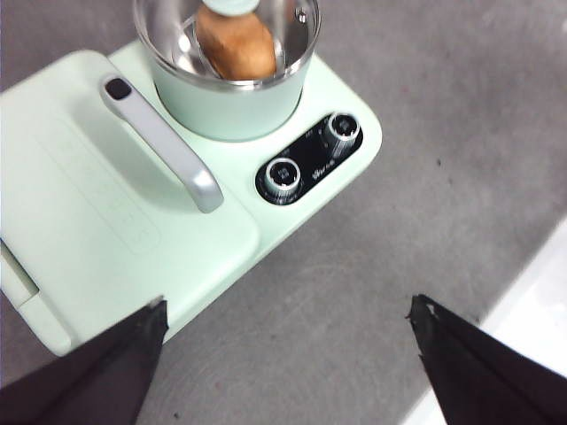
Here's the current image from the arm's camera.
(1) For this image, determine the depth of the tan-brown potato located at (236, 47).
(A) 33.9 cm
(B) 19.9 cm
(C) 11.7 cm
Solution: A
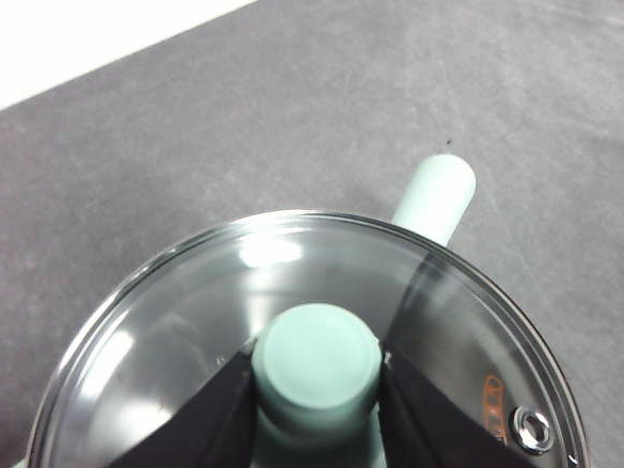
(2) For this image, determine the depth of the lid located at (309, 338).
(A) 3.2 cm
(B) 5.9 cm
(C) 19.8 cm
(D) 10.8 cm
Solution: D
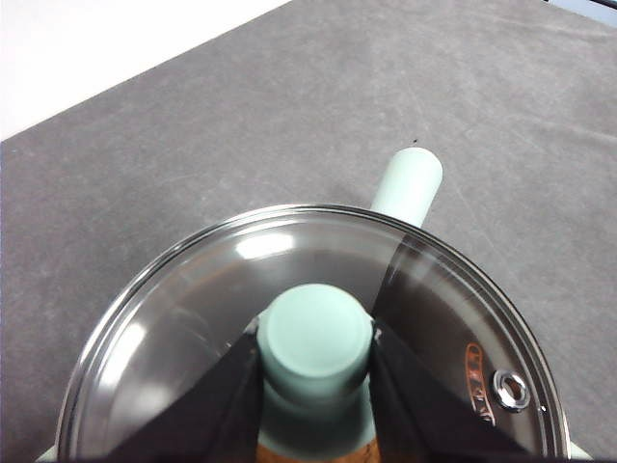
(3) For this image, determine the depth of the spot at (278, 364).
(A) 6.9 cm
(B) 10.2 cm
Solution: B
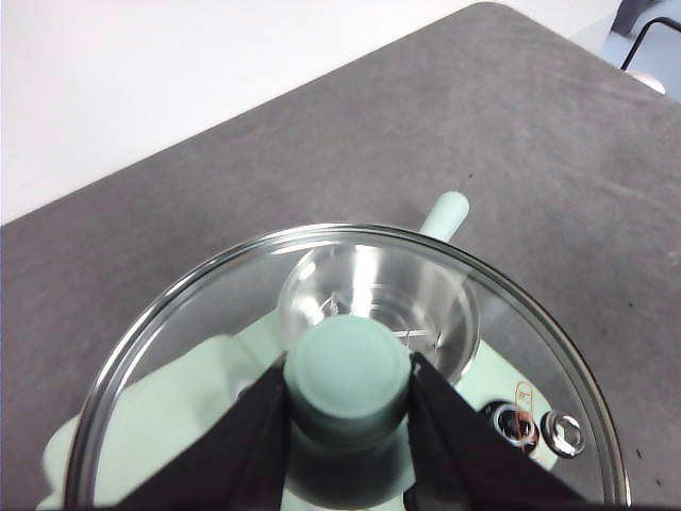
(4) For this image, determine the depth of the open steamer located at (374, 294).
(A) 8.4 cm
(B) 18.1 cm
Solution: B
